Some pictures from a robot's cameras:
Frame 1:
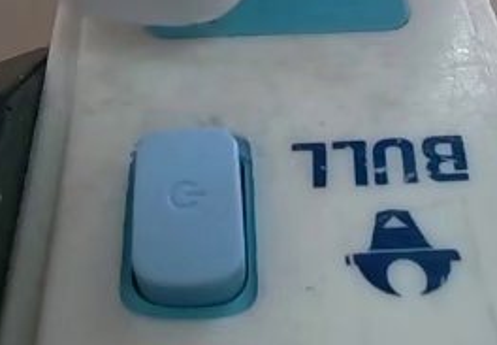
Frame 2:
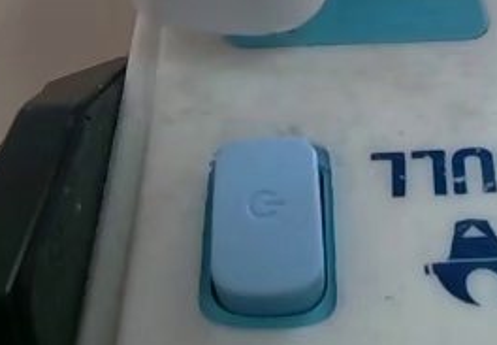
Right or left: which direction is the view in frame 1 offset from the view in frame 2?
right
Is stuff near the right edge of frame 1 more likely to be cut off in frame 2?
yes
